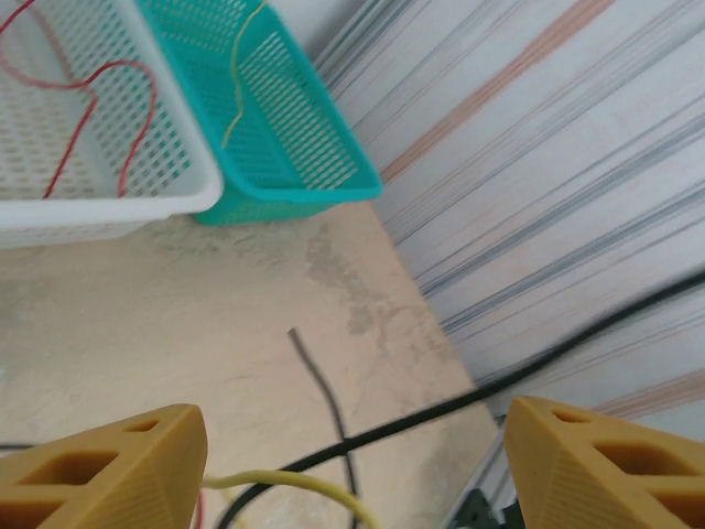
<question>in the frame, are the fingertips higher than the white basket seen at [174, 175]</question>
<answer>No.</answer>
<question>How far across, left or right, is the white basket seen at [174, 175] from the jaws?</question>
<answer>Roughly 15.0 cm to the left for the white basket.</answer>
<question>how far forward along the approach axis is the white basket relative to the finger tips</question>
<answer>Approx. 28.6 cm.</answer>
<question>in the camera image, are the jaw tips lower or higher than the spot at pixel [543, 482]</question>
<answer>The jaw tips are higher in the camera image.</answer>
